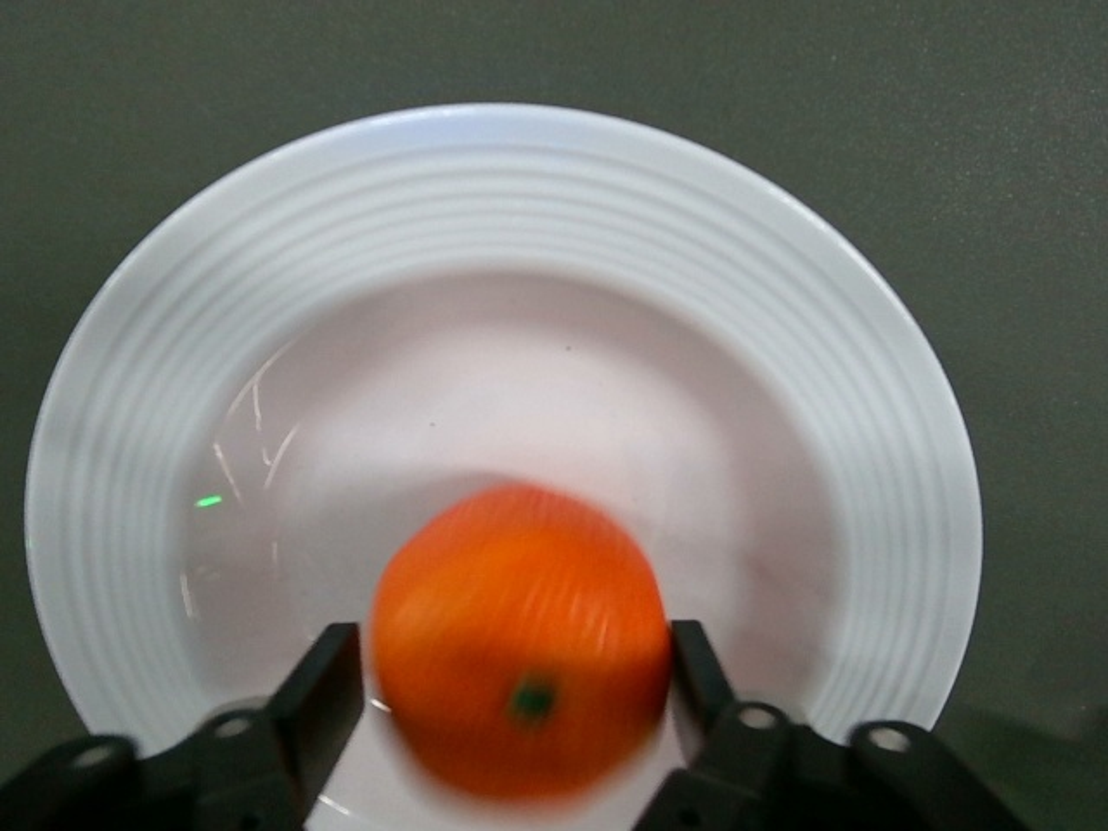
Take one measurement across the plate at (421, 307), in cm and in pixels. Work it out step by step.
Physical size ≈ 20.3 cm
Edge pixels: (37, 432), (959, 416)
Size in pixels = √((959 − 37)² + (432 − 416)²) = 922 px
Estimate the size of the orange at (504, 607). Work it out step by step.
Physical size ≈ 6.3 cm
Edge pixels: (457, 505), (587, 784)
Size in pixels = √((587 − 457)² + (784 − 505)²) = 308 px
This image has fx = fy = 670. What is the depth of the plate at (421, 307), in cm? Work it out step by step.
Distance = focal length × physical size ÷ size in pixels = 670 × 20.3 ÷ 922 = 14.8 cm
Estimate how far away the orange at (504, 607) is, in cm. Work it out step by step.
Distance = focal length × physical size ÷ size in pixels = 670 × 6.3 ÷ 308 = 13.7 cm
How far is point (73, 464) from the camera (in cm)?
15.1
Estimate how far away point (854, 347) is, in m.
0.143
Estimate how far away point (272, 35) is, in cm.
14.8
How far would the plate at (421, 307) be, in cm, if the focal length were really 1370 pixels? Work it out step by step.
Distance = focal length × physical size ÷ size in pixels = 1370 × 20.3 ÷ 922 = 30.2 cm
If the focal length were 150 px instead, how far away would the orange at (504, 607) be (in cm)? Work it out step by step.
Distance = focal length × physical size ÷ size in pixels = 150 × 6.3 ÷ 308 = 3.1 cm
